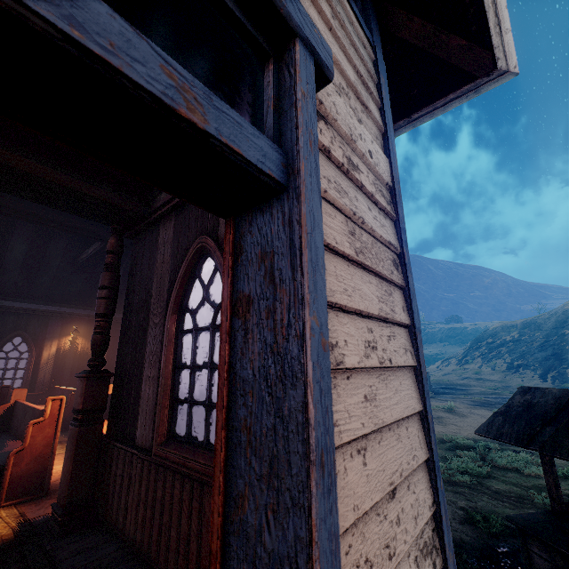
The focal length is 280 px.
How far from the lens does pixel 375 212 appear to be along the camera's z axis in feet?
4.91

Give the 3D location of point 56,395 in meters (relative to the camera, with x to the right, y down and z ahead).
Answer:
(-7.97, 3.87, 9.94)

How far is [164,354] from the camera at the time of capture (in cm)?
309

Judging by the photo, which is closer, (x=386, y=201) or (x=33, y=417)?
(x=386, y=201)

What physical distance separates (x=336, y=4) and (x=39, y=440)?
19.3 feet

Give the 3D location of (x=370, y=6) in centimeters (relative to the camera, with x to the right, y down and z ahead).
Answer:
(68, -220, 225)

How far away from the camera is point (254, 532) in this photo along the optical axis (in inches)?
24.4

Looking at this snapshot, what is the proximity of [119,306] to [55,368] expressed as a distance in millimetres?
3373

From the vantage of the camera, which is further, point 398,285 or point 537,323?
point 537,323

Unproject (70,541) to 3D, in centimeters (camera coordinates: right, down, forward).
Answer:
(-222, 267, 296)

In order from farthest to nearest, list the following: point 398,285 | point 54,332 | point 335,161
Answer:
point 54,332, point 398,285, point 335,161

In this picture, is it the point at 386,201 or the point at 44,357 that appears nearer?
the point at 386,201

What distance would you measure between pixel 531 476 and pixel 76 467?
939cm

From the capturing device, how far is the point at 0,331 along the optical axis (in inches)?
403

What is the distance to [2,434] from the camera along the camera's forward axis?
5.52 metres

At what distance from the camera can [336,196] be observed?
1.14 m

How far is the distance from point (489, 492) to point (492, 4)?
8050 millimetres

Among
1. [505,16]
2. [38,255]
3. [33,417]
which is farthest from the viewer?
[38,255]

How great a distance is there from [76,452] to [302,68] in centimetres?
439

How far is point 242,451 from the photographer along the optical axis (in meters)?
0.69

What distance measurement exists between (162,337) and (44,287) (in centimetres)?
1106

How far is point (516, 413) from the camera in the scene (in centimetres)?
379

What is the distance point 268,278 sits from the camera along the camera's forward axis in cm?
75
